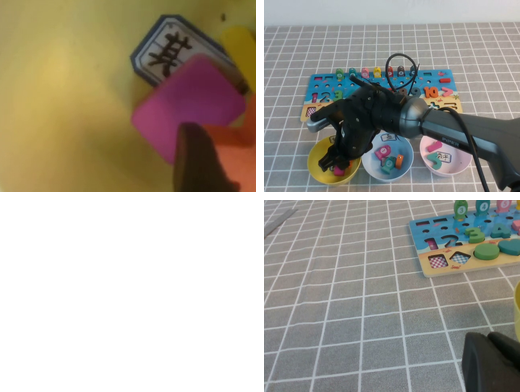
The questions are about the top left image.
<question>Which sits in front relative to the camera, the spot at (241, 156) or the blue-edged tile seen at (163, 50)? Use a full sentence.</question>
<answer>Out of the spot at (241, 156) and the blue-edged tile seen at (163, 50), closest to the camera is the spot at (241, 156).</answer>
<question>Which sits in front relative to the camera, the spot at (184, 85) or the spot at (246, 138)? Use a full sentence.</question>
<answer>Out of the spot at (184, 85) and the spot at (246, 138), closest to the camera is the spot at (246, 138).</answer>
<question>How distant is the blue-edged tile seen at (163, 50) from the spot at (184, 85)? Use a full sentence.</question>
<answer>distance from the spot at (184, 85) to the blue-edged tile seen at (163, 50) is roughly 1.8 cm</answer>
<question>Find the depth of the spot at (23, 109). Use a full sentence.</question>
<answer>The depth of the spot at (23, 109) is 14.4 cm.</answer>
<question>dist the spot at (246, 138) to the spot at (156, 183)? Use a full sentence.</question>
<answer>Measured point to point, the spot at (246, 138) and the spot at (156, 183) are 4.7 cm apart.</answer>
